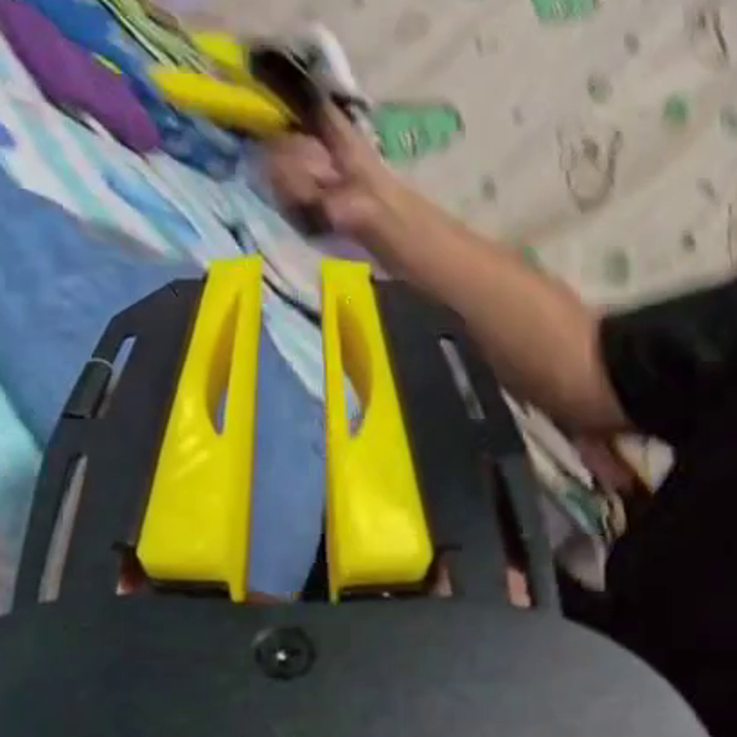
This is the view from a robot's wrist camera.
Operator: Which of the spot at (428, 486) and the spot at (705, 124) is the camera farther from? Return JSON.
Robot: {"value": "spot at (705, 124)"}
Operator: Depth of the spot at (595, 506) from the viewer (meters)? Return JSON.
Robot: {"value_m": 1.38}
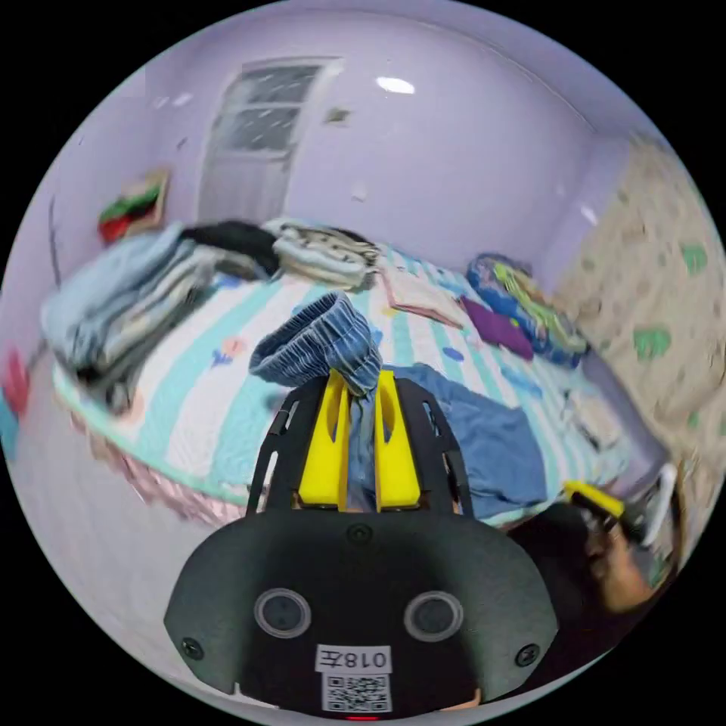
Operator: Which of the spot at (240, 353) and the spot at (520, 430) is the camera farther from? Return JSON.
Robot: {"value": "spot at (520, 430)"}
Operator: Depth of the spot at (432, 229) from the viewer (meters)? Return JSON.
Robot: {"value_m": 1.69}
